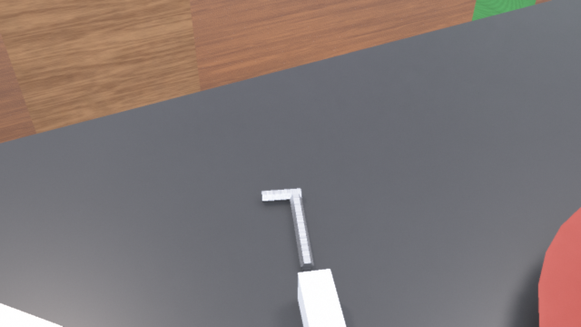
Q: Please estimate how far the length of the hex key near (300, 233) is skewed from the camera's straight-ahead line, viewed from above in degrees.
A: roughly 6 deg
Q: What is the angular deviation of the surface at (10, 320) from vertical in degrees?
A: roughly 90 deg
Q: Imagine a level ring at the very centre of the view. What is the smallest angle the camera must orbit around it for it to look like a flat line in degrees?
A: roughly 38 deg
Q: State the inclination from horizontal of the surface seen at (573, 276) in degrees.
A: roughly 23 deg
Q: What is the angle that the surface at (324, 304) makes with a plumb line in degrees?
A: roughly 90 deg
